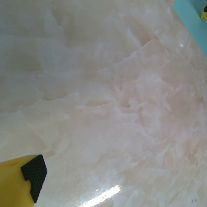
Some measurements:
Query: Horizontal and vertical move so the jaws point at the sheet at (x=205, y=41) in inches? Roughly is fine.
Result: right by 5 and up by 1
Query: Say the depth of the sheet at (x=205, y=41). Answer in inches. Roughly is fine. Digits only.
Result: 12
